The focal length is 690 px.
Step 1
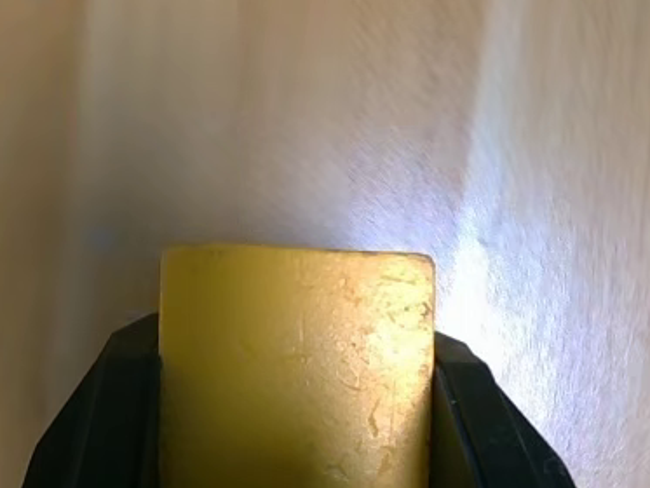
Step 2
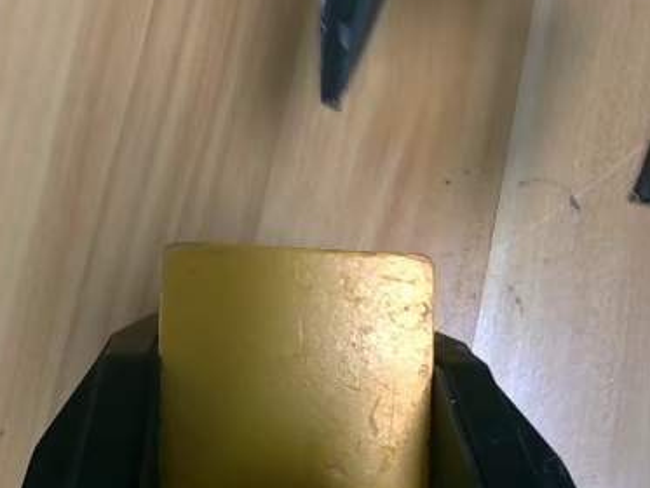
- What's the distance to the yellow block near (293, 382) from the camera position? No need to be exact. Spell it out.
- ten centimetres
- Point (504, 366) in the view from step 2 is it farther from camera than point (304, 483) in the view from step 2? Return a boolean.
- true
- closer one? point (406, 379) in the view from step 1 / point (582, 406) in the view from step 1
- point (406, 379) in the view from step 1
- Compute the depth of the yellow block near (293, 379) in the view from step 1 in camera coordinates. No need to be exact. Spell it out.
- nine centimetres
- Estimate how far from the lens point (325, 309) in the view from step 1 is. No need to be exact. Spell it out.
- nine centimetres
